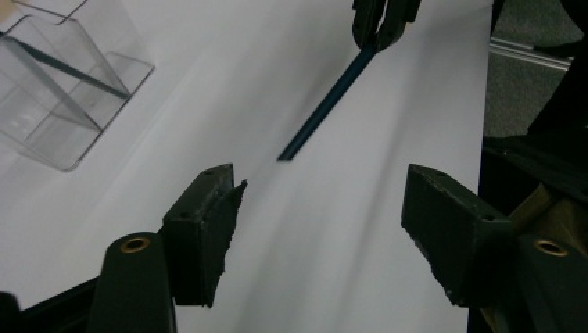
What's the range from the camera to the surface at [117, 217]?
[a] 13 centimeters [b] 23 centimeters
b
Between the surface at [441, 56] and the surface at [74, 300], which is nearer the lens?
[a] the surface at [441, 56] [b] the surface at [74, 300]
b
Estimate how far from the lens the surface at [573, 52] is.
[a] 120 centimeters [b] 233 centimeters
a
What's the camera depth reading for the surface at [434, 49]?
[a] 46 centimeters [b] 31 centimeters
b
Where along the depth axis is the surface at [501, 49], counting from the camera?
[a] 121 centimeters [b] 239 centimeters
a
